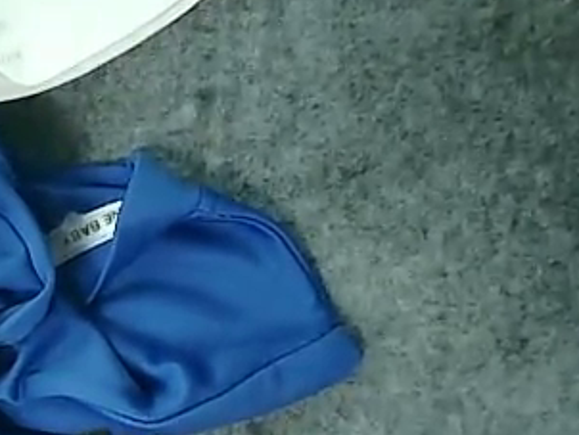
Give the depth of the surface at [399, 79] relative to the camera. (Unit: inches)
9.7 in
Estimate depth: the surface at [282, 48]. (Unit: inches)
9.7 in
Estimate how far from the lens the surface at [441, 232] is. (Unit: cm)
24.7 cm
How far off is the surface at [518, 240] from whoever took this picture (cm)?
24.7 cm
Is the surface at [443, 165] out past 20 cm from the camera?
yes
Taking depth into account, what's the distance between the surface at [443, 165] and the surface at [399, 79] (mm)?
26 mm
